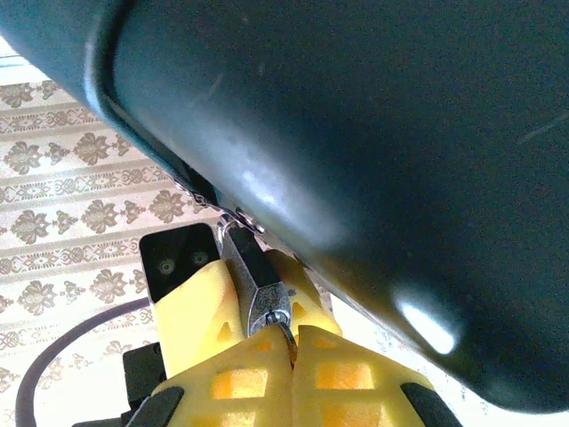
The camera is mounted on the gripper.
Input: distance from camera to the surface at (116,404)?
Output: 66.7 cm.
Input: Give me the range from the camera to the padlock @ (256,284).
Output: 9.1 cm.
Input: Tell which is farther away: the surface at (164,334) or the surface at (45,116).
Output: The surface at (45,116).
Input: Which object, the surface at (174,369) or the surface at (22,182), has more distance to the camera?
Output: The surface at (22,182).
Input: What's the depth of the surface at (129,394) in this frame?
Output: 14.5 cm.
